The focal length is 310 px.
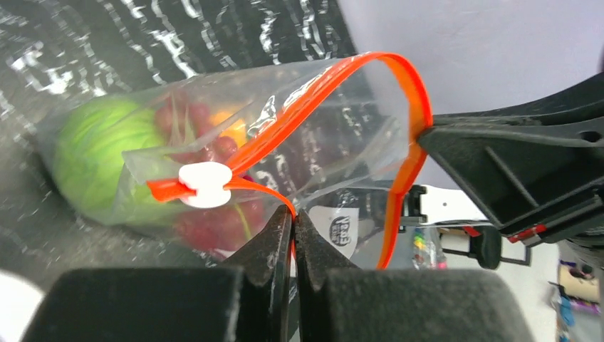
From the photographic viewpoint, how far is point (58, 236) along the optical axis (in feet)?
0.91

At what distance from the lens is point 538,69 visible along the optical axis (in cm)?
54.2

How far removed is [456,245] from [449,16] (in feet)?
6.24

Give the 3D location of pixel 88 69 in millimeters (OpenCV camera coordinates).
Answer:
(-204, -103, 299)

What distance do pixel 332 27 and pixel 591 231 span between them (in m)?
0.53

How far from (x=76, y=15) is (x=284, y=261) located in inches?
13.65

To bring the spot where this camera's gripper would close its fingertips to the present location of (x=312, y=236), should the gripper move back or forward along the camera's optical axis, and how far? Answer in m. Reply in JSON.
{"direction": "back", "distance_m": 0.047}

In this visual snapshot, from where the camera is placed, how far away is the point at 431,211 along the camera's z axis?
19.23 inches

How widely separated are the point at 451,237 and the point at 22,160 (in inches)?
94.09

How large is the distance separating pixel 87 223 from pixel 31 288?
0.15m

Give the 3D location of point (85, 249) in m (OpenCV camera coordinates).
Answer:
(-0.202, 0.072, 0.291)

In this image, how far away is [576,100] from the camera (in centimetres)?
16.9

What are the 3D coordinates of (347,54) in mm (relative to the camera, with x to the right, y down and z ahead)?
(106, -248, 637)

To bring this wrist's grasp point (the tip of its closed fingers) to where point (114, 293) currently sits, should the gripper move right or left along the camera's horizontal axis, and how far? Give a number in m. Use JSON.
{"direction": "left", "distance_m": 0.017}

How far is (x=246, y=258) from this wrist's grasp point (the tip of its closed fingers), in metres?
0.07

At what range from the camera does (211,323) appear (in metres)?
0.03

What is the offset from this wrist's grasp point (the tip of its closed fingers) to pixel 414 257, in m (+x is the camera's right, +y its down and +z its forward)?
(0.313, 0.202, 0.662)

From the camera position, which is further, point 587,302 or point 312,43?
point 587,302

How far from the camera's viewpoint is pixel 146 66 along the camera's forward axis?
0.34 m

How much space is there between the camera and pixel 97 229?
0.981 feet

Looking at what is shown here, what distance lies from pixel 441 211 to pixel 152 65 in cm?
45.5

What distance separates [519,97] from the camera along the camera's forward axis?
58.2cm

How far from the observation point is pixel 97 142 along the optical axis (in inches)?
8.42

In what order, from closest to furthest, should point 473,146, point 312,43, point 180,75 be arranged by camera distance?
point 473,146 → point 180,75 → point 312,43

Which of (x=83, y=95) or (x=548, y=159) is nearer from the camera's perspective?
(x=548, y=159)

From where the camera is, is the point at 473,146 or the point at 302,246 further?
the point at 473,146

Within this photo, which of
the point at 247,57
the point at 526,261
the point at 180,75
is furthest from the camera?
the point at 526,261
